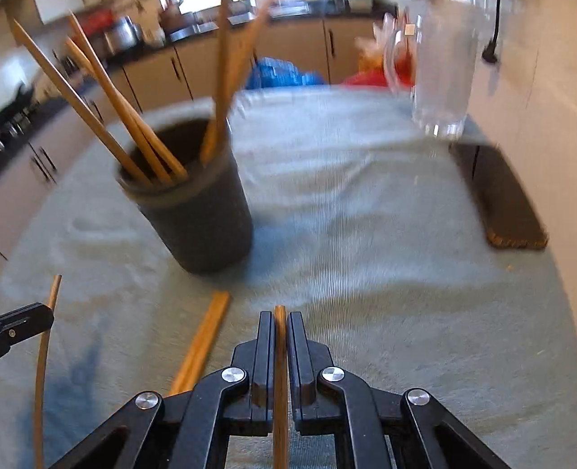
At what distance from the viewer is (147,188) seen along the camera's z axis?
0.151 m

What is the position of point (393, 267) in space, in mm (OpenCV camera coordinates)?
(83, 25, 206)

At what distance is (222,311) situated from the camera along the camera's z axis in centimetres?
19.5

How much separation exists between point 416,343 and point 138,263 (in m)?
0.247

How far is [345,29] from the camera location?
3.284 ft

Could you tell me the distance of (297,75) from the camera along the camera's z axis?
0.694m

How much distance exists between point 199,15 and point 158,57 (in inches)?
23.82

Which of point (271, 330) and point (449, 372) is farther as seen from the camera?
point (449, 372)

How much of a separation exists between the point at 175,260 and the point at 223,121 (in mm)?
137

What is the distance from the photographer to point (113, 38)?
3.262 ft

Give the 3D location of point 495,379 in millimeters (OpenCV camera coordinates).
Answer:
(149, 99, 135)

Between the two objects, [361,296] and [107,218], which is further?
[107,218]

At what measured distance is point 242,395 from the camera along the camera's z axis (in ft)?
0.229

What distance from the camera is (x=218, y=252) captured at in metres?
0.209

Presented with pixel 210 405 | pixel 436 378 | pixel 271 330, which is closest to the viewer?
pixel 210 405

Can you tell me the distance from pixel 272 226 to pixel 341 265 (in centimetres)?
7.2

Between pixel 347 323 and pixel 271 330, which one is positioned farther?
pixel 347 323

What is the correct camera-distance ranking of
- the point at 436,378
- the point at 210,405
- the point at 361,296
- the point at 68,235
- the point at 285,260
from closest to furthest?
the point at 210,405, the point at 436,378, the point at 361,296, the point at 285,260, the point at 68,235

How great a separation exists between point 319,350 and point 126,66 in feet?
5.595

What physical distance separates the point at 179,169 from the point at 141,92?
1.577m

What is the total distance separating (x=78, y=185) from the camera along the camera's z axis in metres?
0.354

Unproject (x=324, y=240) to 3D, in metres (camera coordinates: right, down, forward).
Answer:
(0.030, 0.005, 0.230)

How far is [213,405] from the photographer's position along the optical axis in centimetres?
6.0
